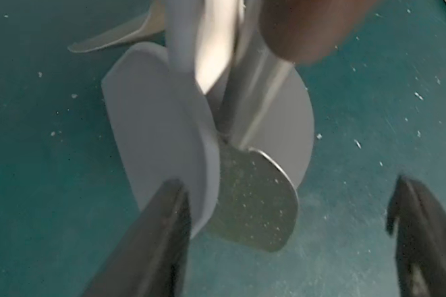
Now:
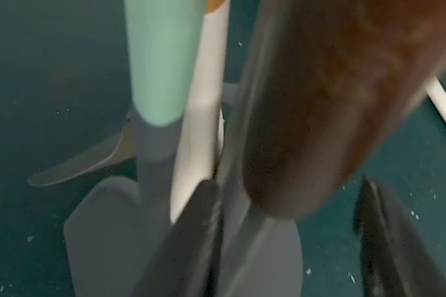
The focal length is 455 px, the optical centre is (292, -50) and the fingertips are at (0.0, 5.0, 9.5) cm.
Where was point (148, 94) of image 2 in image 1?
out of view
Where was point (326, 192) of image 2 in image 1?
[337, 33]
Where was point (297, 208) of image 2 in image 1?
[309, 48]
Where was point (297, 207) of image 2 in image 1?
[309, 48]
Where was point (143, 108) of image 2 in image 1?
out of view
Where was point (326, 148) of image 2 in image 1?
out of view
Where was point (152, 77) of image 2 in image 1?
out of view
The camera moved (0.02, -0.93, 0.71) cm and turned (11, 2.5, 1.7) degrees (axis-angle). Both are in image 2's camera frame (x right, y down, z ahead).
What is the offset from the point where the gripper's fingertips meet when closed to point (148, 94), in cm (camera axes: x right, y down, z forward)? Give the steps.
Match in image 1: out of view, so can't triangulate
Depth by eye ≈ 10.0 cm
Right of the camera ≈ -3.2 cm
Down from the camera ≈ 3.0 cm
Offset = (right, down, depth) - fingertips = (-3.2, 3.0, 10.0) - (0.0, 5.0, 9.5) = (-3.2, -2.0, 0.5) cm
Between the fingers? maybe
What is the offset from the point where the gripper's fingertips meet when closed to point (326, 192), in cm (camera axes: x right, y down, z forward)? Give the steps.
Match in image 1: (337, 33)
Lens distortion: small, but non-square pixels can throw off triangulation
Depth by eye ≈ 8.2 cm
Right of the camera ≈ 0.6 cm
Down from the camera ≈ 4.1 cm
Offset = (right, down, depth) - fingertips = (0.6, 4.1, 8.2) - (0.0, 5.0, 9.5) = (0.6, -0.9, -1.3) cm
Between the fingers? maybe
